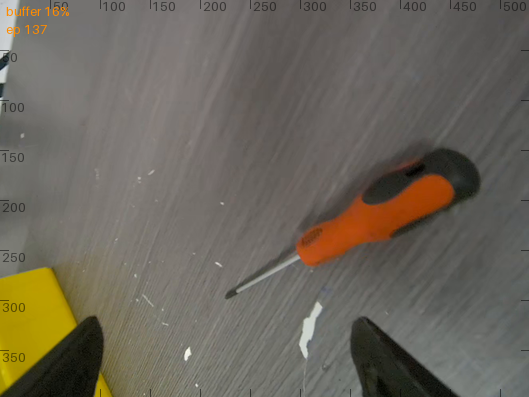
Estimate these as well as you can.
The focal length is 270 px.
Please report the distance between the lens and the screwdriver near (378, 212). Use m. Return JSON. {"value_m": 0.123}
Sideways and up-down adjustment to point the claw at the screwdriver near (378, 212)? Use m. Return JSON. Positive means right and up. {"right_m": 0.068, "up_m": 0.017}
